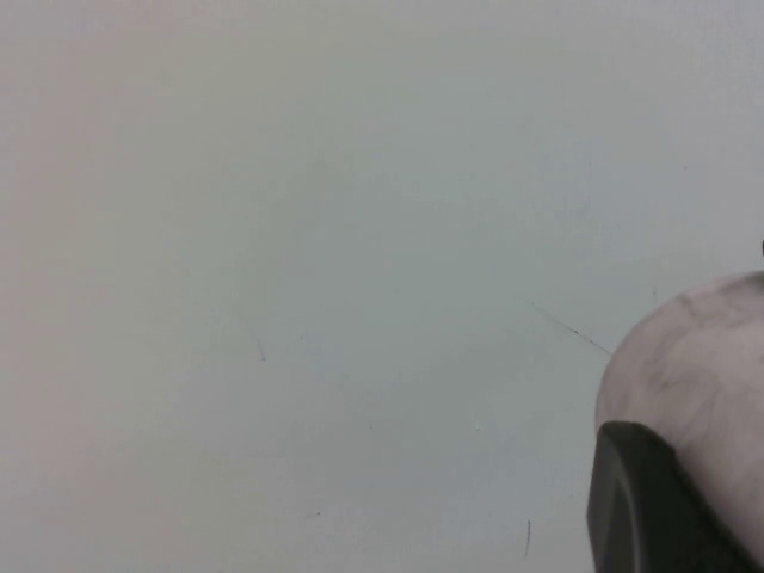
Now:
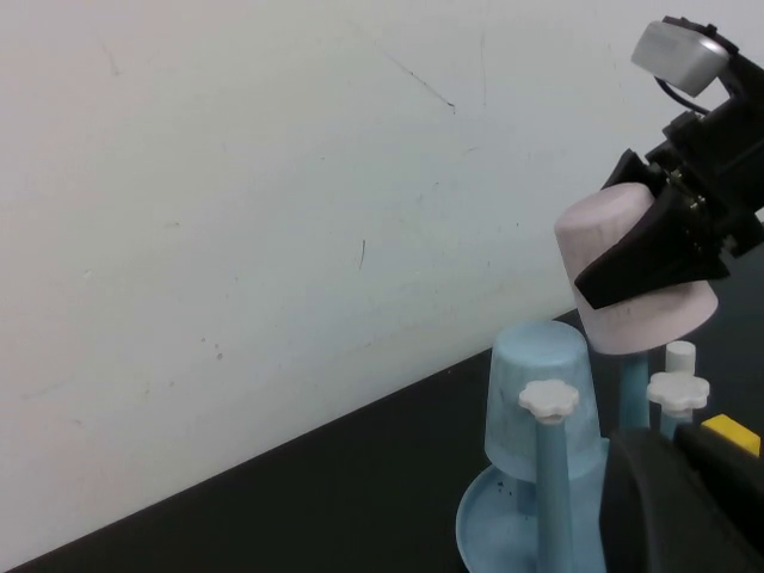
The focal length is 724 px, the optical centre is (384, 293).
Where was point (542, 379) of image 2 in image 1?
out of view
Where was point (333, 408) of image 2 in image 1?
out of view
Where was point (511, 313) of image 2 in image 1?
out of view
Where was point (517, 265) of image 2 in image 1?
hidden
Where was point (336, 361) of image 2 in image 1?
out of view
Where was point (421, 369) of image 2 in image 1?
out of view
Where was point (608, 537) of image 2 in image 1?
on the gripper
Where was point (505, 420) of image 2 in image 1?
out of view
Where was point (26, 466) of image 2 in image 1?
out of view
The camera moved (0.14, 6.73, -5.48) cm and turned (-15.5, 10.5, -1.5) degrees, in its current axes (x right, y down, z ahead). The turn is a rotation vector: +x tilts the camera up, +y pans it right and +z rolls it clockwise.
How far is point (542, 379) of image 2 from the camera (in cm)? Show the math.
Same point in image 1: out of view, so can't triangulate
Estimated depth ≈ 45.1 cm
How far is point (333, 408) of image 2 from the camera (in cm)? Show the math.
Same point in image 1: out of view, so can't triangulate
Estimated depth ≈ 71.6 cm
